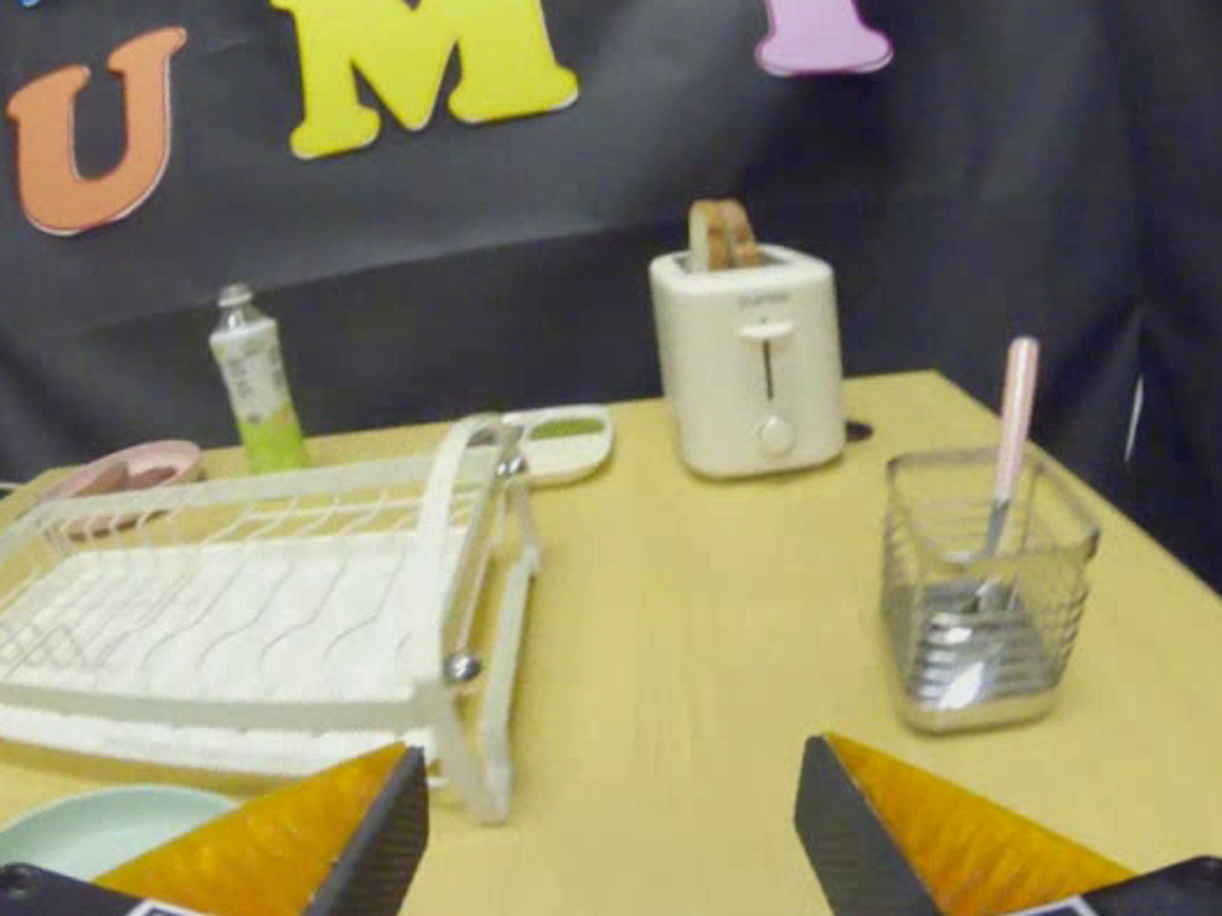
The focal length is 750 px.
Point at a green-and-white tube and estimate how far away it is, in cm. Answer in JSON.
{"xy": [253, 381], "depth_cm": 60.3}
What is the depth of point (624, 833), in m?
0.25
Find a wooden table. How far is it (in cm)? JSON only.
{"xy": [645, 907], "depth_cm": 21.2}
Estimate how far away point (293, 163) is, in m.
0.77
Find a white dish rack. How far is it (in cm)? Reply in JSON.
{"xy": [228, 618], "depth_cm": 42.8}
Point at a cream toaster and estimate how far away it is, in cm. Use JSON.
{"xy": [750, 355], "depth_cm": 51.7}
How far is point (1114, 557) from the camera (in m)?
0.37
